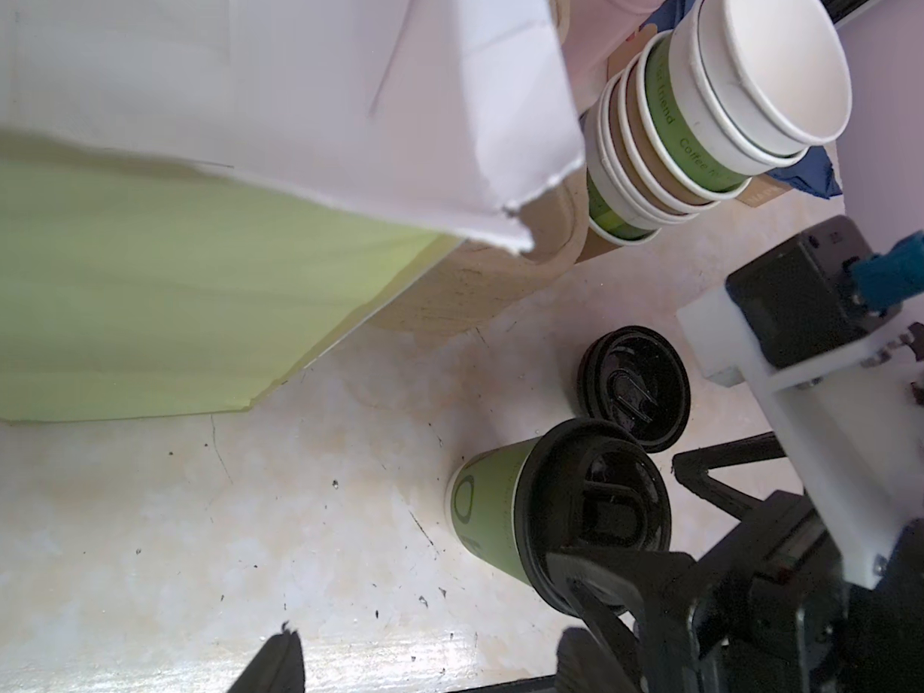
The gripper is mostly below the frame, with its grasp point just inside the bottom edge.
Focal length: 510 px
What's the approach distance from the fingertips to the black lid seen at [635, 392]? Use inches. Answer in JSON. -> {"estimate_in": 11.3}
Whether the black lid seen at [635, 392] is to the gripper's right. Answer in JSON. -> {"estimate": true}
